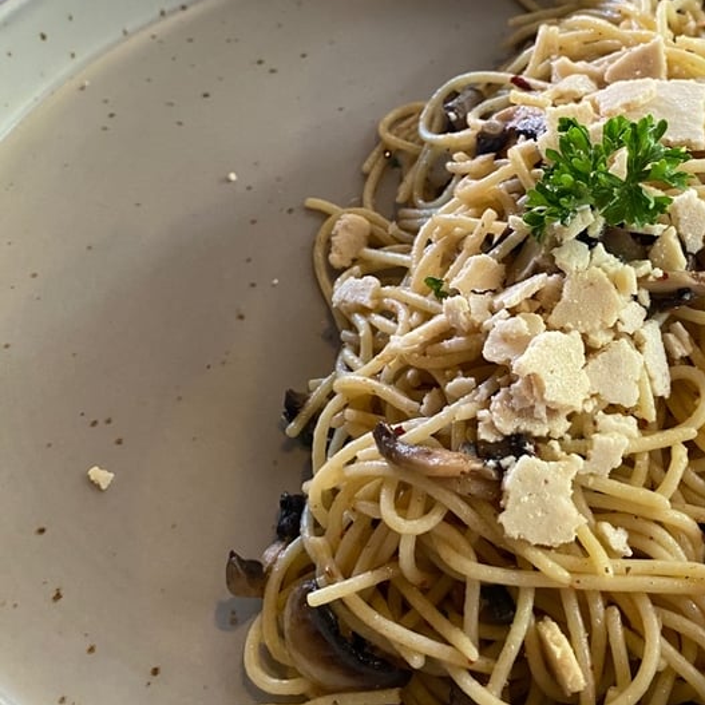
The sliced mushroom at (333, 649) is at a depth of 14 inches.
The distance from the camera to the parsley sprig is 14 inches.
The segment joining the parsley sprig at (597, 178) and the sliced mushroom at (333, 649) has a length of 5 inches.
